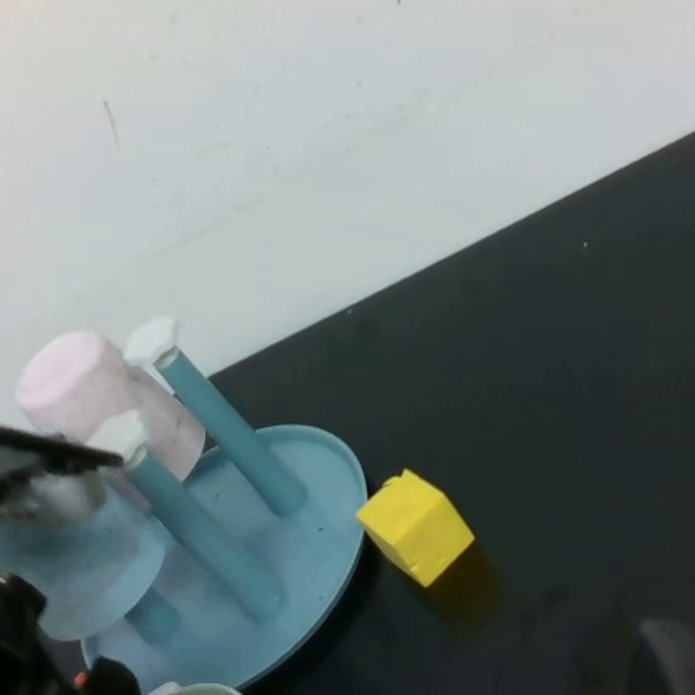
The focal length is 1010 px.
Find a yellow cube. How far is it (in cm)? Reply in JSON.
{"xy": [413, 524], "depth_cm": 39.3}
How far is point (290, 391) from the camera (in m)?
0.538
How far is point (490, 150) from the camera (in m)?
0.519
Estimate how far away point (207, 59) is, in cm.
48.2
